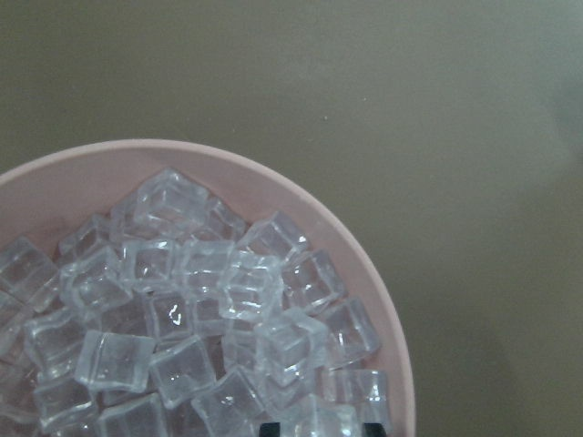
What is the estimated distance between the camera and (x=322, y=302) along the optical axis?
186mm

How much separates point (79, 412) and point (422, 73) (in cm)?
29.7

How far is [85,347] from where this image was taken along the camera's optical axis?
0.588 ft

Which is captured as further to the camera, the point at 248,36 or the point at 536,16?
the point at 536,16

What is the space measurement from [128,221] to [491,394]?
237mm

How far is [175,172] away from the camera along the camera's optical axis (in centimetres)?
18.1

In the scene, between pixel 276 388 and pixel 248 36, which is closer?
pixel 276 388

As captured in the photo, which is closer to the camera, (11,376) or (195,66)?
(11,376)

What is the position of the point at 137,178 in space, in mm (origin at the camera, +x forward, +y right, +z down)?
(184, -67, -18)

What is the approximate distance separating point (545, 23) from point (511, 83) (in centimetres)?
7.0

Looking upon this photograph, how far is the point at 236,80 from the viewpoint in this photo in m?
0.288

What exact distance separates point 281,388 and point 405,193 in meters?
0.163

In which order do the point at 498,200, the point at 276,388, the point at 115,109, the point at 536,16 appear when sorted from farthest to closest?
the point at 536,16
the point at 498,200
the point at 115,109
the point at 276,388

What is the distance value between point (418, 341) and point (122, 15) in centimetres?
29.1

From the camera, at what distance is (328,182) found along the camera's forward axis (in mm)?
280

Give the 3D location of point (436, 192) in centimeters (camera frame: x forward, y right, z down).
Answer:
(29.0, 9.9, -2.0)

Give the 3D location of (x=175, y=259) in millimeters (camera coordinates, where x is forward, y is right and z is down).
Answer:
(190, -52, 17)

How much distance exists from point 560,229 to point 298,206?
222 millimetres

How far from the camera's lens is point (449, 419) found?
0.256 meters

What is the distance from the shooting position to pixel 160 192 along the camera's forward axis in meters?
0.181

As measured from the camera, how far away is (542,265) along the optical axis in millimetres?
289

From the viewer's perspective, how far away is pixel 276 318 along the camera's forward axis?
18.2cm

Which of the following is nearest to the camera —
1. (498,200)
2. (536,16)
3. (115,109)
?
(115,109)
